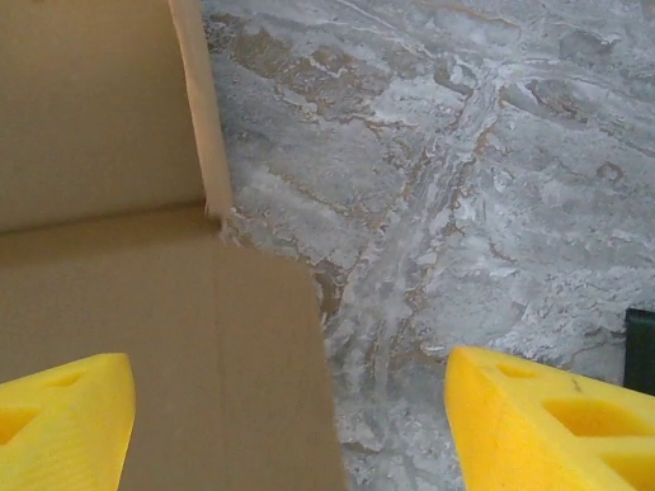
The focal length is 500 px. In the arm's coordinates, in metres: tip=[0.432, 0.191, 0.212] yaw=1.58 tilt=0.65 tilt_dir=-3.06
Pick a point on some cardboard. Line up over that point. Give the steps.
Cardboard: pixel (47, 94)
Where the gripper would land: (308, 318)
Gap right in the image ≈ -0.157 m
Gap up in the image ≈ 0.136 m
Image right, in the arm's axes = (cos(yaw), sin(yaw)) = (cos(1.58), sin(1.58)) = (-0.009, 1.000)
Image up, in the arm's axes = (-sin(yaw), cos(yaw)) = (-1.000, -0.009)
Move = gap right × image right + gap up × image up = -0.157 × (-0.009, 1.000) + 0.136 × (-1.000, -0.009) = (-0.135, -0.158) m
Goal = tip + move = (0.432, 0.191) + (-0.135, -0.158) = (0.297, 0.033) m
Length of the move = √((-0.135)² + (-0.158)²) = 0.208 m
Lined up before moving (within 0.02 m)? 0.208 ≥ 0.02, so no
